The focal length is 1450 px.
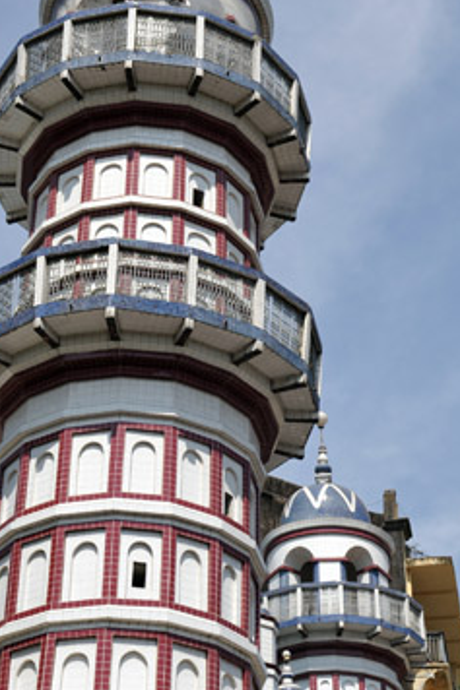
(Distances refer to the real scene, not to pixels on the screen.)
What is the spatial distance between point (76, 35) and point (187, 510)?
12705 millimetres

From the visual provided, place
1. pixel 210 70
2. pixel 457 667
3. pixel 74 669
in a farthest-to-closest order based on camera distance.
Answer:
pixel 457 667 → pixel 210 70 → pixel 74 669

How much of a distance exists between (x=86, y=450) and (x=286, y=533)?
27124 millimetres

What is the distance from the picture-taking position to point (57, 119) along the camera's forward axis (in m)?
35.9

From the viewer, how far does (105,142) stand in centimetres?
3527

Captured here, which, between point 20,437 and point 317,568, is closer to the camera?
point 20,437

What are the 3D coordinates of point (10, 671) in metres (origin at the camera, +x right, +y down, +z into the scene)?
(-4.37, 6.52, 28.85)

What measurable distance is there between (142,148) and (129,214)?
1926 mm

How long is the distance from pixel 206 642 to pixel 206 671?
22.7 inches

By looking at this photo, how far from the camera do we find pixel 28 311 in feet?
102

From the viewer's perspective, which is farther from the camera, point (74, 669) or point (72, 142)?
point (72, 142)

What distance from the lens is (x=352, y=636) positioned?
171ft

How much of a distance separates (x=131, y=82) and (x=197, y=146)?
7.35 ft

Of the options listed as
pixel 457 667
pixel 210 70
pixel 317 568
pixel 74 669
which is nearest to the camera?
pixel 74 669

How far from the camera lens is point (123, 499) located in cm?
2965

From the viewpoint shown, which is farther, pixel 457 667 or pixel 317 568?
pixel 457 667

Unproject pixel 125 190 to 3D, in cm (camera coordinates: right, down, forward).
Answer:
(-249, -367, 3451)

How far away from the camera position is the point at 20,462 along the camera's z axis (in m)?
31.5

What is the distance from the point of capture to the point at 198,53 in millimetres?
34896

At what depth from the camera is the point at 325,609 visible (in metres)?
52.4

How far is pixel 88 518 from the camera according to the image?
29.6 m

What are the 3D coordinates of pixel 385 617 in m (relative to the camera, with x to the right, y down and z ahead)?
(5.67, 9.95, 52.97)

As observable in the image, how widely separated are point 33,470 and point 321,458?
1299 inches
